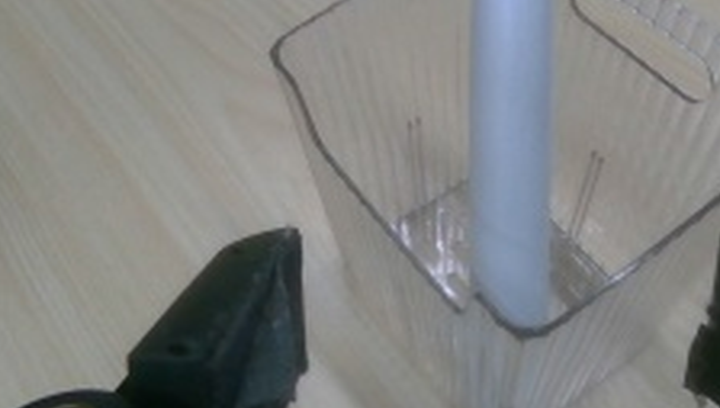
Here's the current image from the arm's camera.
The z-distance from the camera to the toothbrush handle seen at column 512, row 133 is 0.189 metres.
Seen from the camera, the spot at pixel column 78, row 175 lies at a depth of 0.311 metres.
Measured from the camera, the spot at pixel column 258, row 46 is 0.348 metres away.
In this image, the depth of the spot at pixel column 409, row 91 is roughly 0.233 metres.
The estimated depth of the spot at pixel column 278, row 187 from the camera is 0.296 metres.
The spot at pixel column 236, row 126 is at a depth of 0.318 metres.
